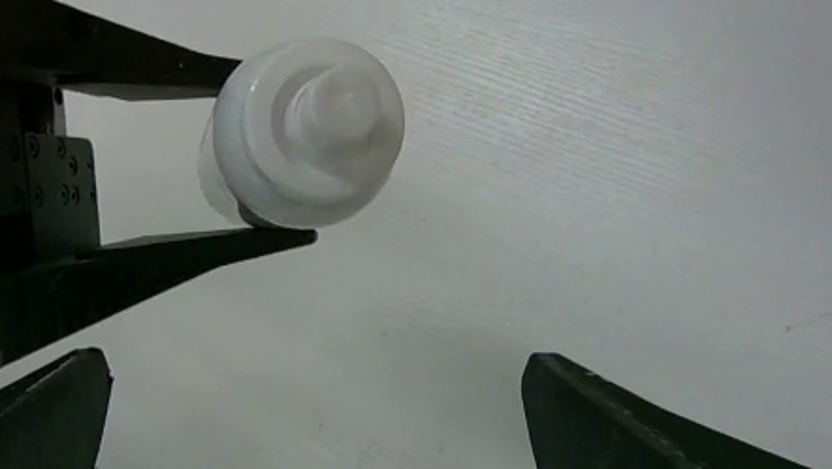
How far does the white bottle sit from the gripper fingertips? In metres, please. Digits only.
0.048

